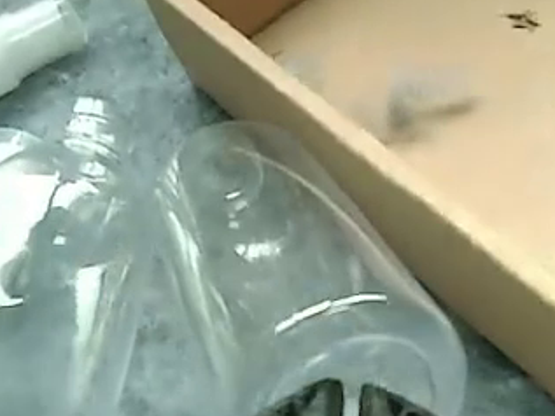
### Which of the cardboard box at [405, 226] and point [440, 18] is the camera farther from?
Point [440, 18] sits farther back.

### From the camera, how far is point [454, 138]?
Depth: 21.1 cm.

### How far does point [34, 158] lie from the point of view of this shot?
Close to 23.4 cm.

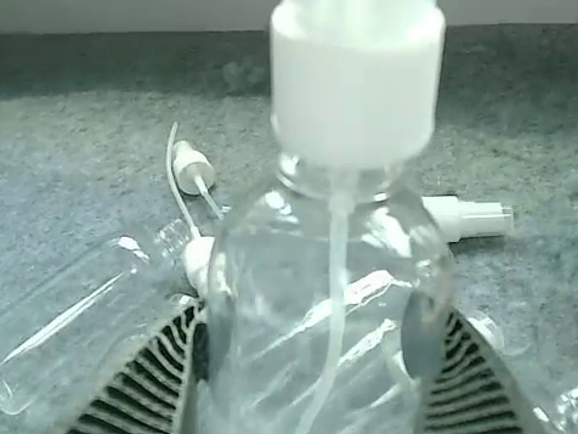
### Which of point [242, 389] and point [45, 203] is the camera farther from?
Point [45, 203] sits farther back.

### From the camera, how far is point [492, 254]?
Depth: 25.5 cm.

### How far does point [515, 91] lie from the point of view of this shot?
Close to 33.6 cm.

